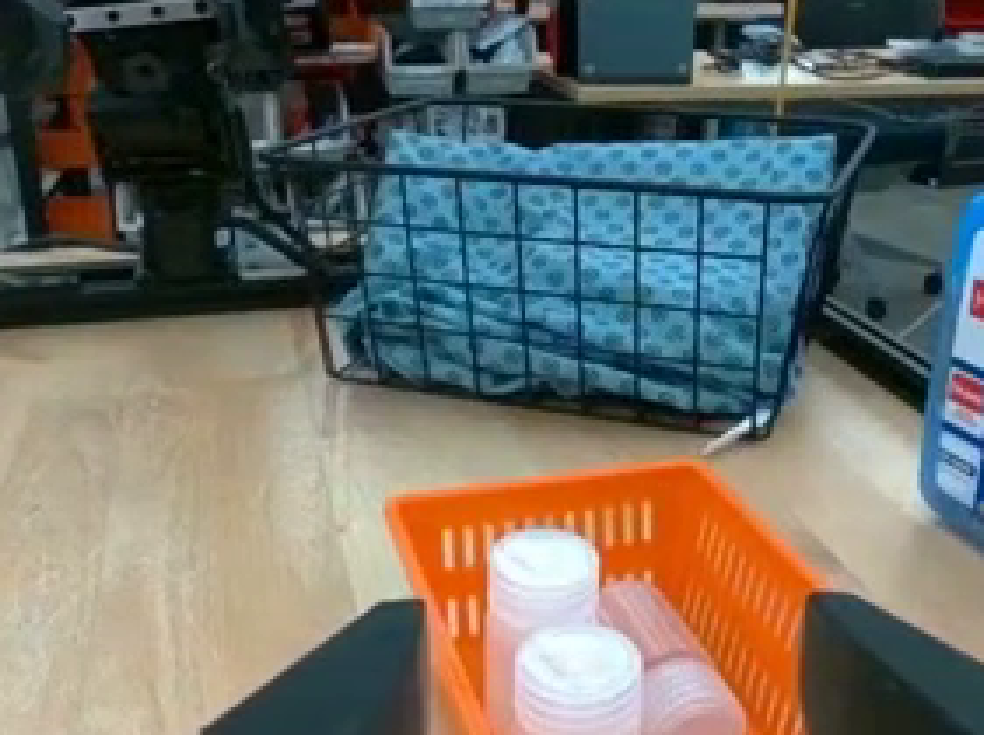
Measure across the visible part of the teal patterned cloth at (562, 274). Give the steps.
Actual span ≈ 21.8 cm
Edges: (366, 273), (803, 276)
Apparent span = √((803 − 366)² + (276 − 273)²) = 437 px
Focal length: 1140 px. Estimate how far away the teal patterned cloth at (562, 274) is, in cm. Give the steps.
Distance = focal length × actual span ÷ apparent span = 1140 × 21.8 ÷ 437 = 56.9 cm
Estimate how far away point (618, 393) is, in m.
0.561
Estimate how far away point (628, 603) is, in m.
0.353
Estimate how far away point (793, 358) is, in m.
0.545
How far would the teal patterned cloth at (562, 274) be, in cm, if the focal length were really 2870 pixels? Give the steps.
Distance = focal length × actual span ÷ apparent span = 2870 × 21.8 ÷ 437 = 143.2 cm
